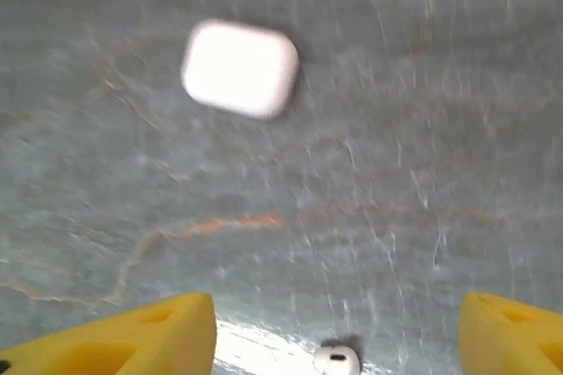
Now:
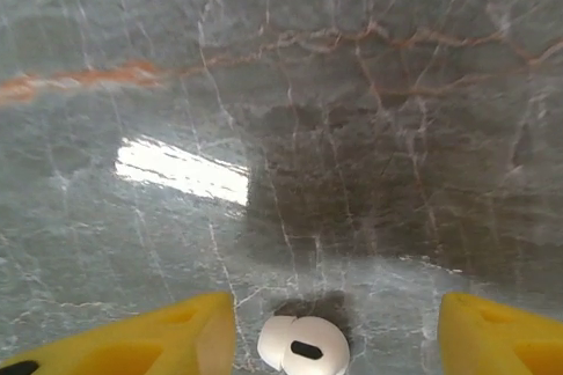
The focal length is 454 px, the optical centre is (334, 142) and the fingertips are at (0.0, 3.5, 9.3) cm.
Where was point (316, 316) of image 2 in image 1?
[344, 345]
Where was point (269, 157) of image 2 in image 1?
[324, 260]
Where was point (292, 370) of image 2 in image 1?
[330, 370]
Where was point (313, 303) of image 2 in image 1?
[342, 341]
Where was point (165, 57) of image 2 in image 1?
[282, 213]
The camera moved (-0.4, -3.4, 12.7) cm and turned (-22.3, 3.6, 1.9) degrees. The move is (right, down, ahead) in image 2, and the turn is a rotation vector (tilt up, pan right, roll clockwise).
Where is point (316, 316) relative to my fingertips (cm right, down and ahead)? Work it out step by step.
Match in image 1: (344, 345)
Lens distortion: small
Corrected for the turn = (344, 345) rotated by (22.3, -3.6, -1.9) degrees = (319, 156)
Shift in y = 156 - 316 = -160 px
Pixels from centre = 156 - 142 = 14 px
Depth = (focal length × move down - pixels from centre × move ahead) / shift = (454 × (-3.4) - 14 × 12.7) / (-160) = (-1543.6 - 177.8) / (-160) = -1721.4 / (-160) = 10.8 cm
Right of the camera = (x - centre x) × depth / focal length = (316 - 334) × 10.8 / 454 = -0.4 cm
Down from the camera = (y - centre y) × depth / focal length = (316 - 142) × 10.8 / 454 = 4.1 cm
From the fingertips = (right, down, depth) - fingertips = (-0.4, 4.1, 10.8) - (0.0, 3.5, 9.3) = (-0.4, 0.6, 1.5) cm
Between the fingers? maybe
